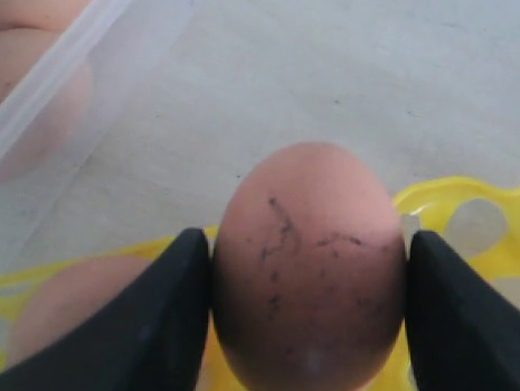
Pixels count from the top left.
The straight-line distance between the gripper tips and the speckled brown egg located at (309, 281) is 2cm.
